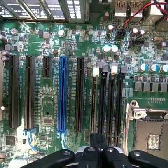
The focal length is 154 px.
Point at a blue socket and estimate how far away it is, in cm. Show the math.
Pixel: (63, 93)
Edges: (61, 132), (64, 56)
Span in the image = √((64 − 61)² + (132 − 56)²) = 76 px
Actual span ≈ 9.0 cm
Depth = focal length × actual span / span in the image = 154 × 9.0 / 76 = 18.2 cm
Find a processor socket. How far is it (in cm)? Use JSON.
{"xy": [155, 132], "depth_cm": 19.0}
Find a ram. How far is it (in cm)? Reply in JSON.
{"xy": [94, 109], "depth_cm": 18.7}
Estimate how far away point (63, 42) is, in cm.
18.6
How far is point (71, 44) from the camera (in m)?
0.186
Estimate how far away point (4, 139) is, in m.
0.194
